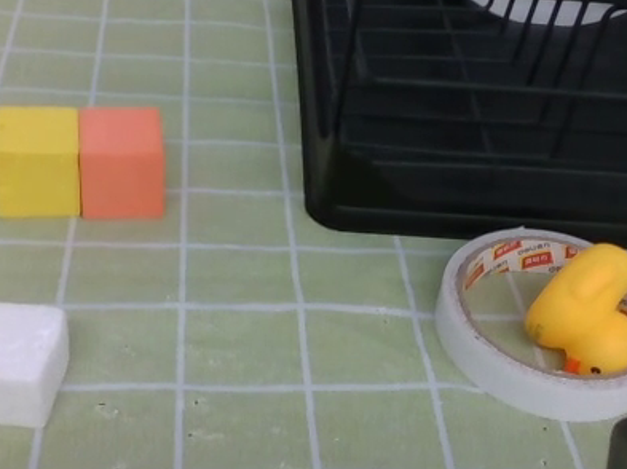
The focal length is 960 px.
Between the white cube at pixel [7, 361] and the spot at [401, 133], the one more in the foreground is the white cube at pixel [7, 361].
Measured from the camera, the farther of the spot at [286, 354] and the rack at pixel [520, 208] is the rack at pixel [520, 208].
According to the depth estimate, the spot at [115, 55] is 59 cm from the camera.
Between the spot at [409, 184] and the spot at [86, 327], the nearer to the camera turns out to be the spot at [86, 327].
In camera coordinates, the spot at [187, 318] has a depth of 41 cm.
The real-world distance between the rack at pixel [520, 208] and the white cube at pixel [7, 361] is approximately 25 cm.
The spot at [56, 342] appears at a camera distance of 35 cm.
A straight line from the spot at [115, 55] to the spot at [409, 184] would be 22 cm long.
